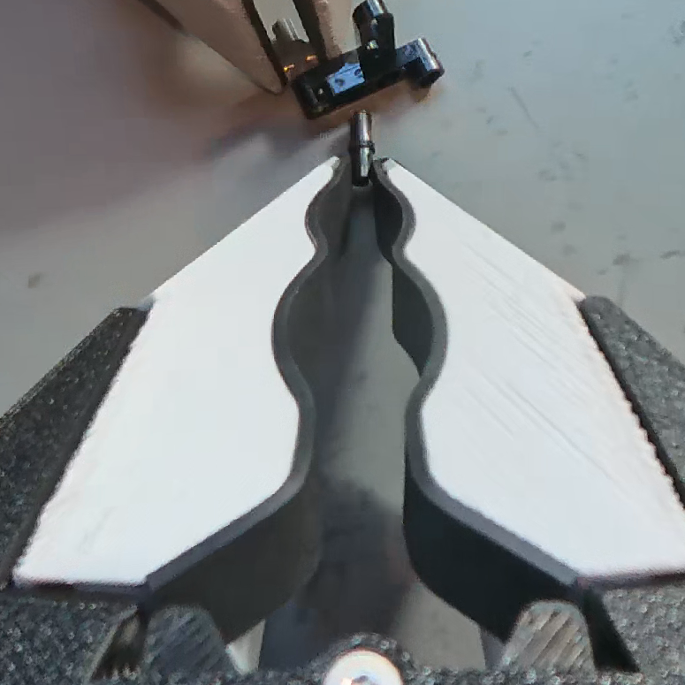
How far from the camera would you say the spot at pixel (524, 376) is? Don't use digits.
eighty-five millimetres
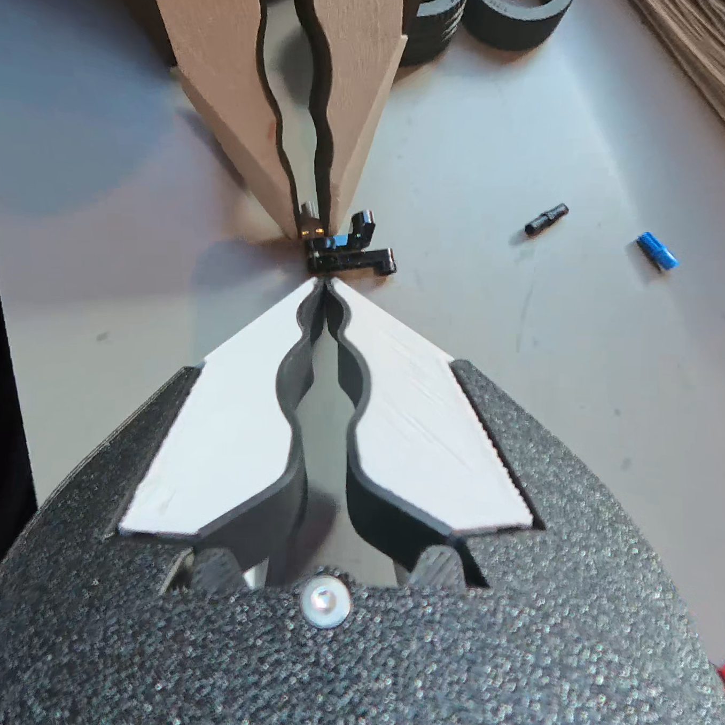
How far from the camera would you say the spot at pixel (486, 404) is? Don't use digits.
eighty-nine millimetres
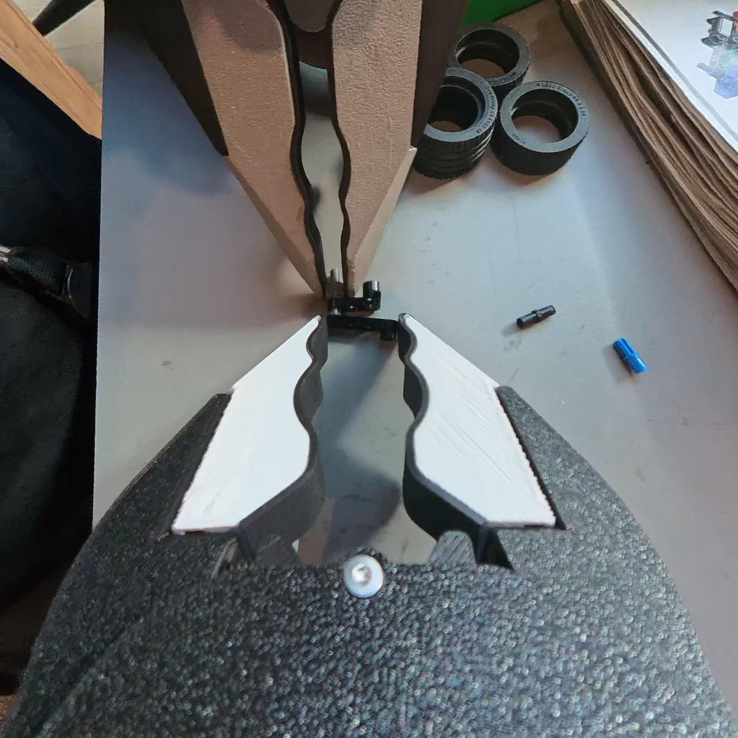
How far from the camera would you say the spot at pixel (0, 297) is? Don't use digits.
one hundred thirty-seven millimetres
